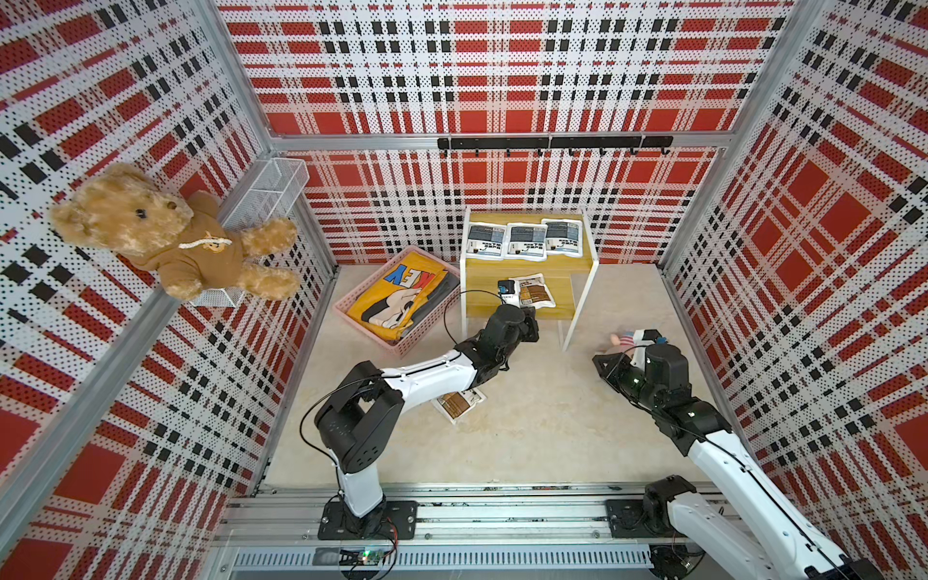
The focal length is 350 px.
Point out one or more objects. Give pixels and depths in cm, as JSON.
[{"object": "white wire basket", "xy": [271, 191], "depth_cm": 78.9}, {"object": "brown teddy bear", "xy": [123, 208], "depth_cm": 49.1}, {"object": "yellow printed cloth", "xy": [386, 308], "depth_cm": 103.2}, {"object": "aluminium base rail", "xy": [574, 529], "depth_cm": 74.3}, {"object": "pink plastic basket", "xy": [341, 310], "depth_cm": 103.4}]
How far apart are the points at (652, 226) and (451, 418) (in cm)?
88.1
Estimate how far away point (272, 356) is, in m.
0.943
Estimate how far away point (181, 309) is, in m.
0.663
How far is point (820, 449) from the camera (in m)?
0.711
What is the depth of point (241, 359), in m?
0.820
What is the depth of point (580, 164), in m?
1.001
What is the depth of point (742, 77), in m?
0.824
